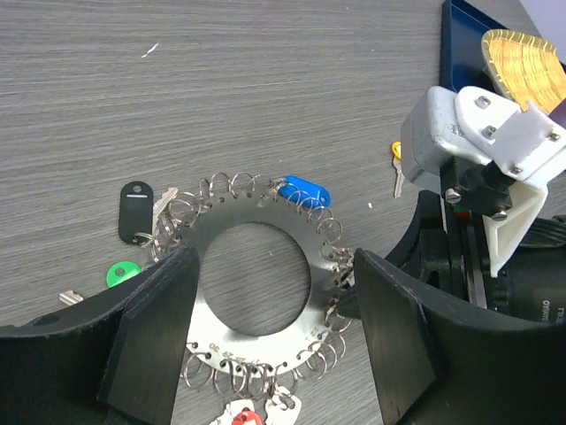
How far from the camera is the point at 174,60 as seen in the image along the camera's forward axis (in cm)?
30.2

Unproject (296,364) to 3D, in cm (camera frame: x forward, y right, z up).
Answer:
(25.0, 0.9, -10.8)

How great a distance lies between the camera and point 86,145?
9.81 inches

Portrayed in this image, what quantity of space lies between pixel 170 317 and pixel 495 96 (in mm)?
151

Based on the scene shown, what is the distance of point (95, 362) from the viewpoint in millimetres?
67

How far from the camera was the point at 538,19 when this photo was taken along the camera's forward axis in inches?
24.81

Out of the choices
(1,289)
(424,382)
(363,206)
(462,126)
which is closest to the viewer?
(424,382)

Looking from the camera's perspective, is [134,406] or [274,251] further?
[274,251]

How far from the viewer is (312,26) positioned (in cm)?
38.5

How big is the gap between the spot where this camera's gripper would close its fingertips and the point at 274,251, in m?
0.127

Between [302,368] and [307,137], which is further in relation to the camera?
[307,137]

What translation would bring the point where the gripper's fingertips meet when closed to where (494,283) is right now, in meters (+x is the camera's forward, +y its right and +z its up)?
(0.005, 0.098, -0.013)

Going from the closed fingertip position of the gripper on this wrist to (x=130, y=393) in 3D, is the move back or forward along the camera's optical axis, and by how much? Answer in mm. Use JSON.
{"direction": "back", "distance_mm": 67}

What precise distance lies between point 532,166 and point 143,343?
0.448ft

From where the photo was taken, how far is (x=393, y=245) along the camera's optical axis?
12.71 inches

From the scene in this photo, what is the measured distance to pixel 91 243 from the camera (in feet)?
0.751

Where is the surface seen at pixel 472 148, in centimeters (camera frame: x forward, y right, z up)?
(12.6, 6.9, 2.4)

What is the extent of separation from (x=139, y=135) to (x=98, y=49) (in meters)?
0.084

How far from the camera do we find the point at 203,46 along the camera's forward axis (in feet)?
1.048

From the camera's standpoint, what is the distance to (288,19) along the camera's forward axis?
374 millimetres

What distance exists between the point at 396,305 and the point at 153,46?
0.302m

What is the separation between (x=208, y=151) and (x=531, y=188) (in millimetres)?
223

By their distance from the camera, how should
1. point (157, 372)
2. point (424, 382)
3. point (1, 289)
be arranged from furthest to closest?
1. point (1, 289)
2. point (157, 372)
3. point (424, 382)

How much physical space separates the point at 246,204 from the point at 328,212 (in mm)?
75

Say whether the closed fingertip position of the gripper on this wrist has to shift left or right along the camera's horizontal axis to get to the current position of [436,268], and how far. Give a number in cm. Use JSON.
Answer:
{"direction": "right", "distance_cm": 7.4}

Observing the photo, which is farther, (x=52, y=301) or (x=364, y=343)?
(x=364, y=343)

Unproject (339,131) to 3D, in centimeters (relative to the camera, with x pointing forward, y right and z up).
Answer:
(34.6, 5.5, 8.3)
